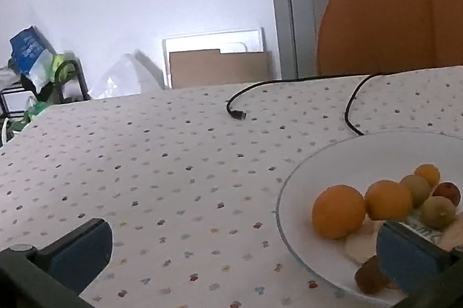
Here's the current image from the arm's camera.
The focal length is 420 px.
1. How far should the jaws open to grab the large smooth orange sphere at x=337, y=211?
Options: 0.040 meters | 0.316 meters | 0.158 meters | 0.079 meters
0.040 meters
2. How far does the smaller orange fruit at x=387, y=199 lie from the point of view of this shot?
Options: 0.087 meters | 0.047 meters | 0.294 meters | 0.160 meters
0.294 meters
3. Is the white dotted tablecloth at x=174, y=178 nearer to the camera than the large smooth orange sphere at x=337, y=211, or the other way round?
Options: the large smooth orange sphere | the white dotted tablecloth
the large smooth orange sphere
